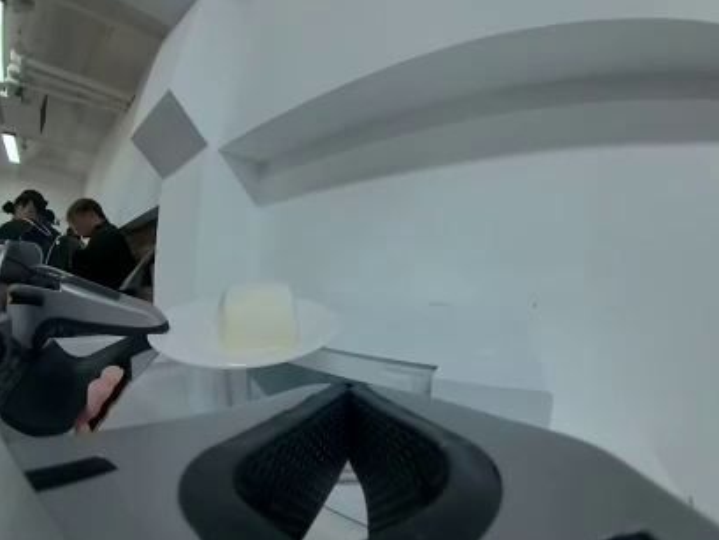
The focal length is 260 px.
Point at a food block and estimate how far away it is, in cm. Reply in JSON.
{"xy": [259, 319], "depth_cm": 19.0}
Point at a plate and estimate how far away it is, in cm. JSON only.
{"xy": [192, 329], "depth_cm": 18.8}
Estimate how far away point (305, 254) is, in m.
0.71
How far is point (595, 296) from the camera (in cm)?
36.4
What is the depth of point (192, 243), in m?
0.70
